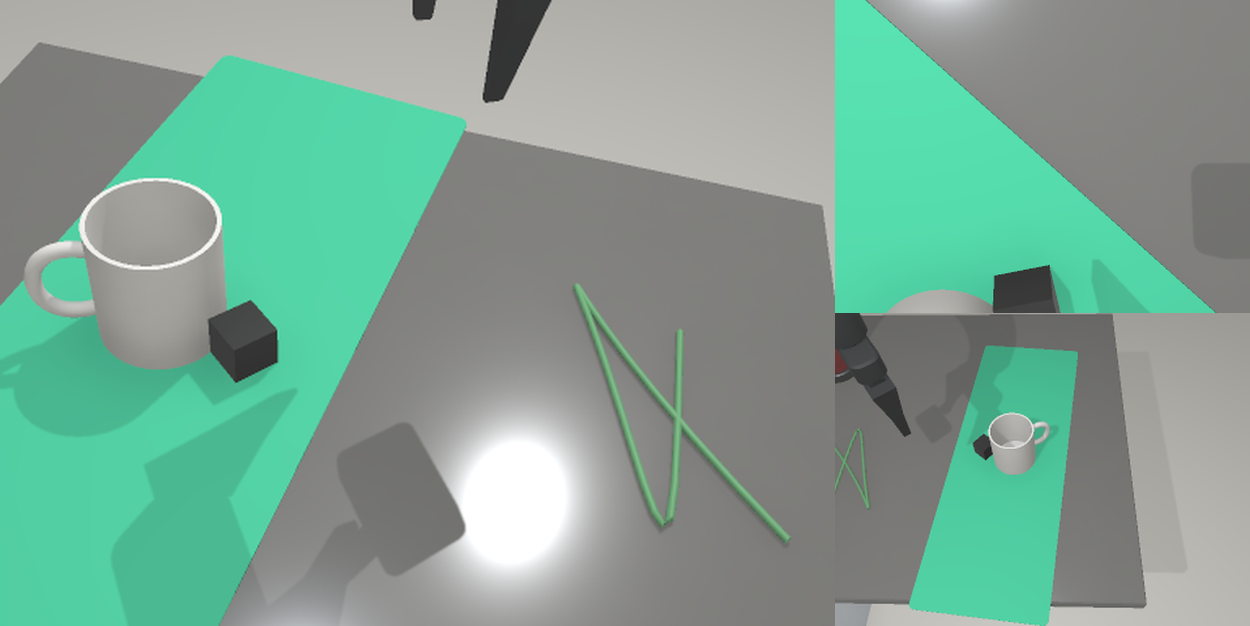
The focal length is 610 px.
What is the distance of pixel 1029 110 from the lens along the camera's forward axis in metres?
0.30

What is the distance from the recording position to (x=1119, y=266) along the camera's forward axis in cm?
33.3

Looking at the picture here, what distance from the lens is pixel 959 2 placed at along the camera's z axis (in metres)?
0.28

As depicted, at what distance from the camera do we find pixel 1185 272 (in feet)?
1.11

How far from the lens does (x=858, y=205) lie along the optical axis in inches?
12.27

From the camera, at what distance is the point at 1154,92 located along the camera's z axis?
297mm

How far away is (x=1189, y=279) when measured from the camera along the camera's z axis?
340mm

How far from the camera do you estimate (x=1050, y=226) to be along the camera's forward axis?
322 mm

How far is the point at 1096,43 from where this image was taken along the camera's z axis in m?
0.29
